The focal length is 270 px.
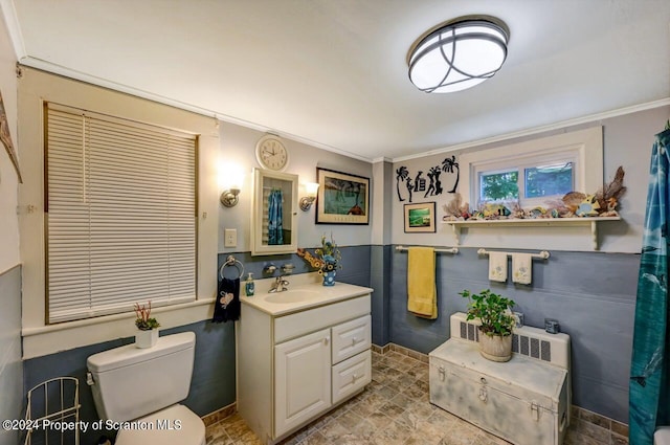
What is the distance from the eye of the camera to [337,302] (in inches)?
80.2

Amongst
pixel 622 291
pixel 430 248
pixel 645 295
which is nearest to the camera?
pixel 645 295

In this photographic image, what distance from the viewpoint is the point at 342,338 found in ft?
6.79

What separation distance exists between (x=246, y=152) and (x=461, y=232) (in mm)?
2091

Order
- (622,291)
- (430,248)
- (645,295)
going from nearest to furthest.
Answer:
(645,295), (622,291), (430,248)

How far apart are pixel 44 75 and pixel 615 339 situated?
12.4 ft

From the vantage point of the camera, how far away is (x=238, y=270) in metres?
2.05

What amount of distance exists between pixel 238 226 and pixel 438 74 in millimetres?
1644

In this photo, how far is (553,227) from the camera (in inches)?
81.9

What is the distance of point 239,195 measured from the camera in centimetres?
206

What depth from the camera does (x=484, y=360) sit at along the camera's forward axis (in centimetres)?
201

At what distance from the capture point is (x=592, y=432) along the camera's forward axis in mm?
1827

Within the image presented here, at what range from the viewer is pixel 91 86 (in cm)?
148

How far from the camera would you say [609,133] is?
189cm

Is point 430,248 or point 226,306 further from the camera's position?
point 430,248

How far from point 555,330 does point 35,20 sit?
342cm

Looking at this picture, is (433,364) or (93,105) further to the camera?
(433,364)

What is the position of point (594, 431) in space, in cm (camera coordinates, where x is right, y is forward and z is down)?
(179, 183, 144)

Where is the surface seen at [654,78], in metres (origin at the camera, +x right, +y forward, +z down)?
(1.74, 1.45, -0.79)

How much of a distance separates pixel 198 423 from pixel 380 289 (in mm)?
2044

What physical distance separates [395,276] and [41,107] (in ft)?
9.92

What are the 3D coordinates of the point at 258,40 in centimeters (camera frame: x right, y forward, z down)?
(-34, 117, -80)

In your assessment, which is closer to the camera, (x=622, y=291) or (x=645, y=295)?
(x=645, y=295)
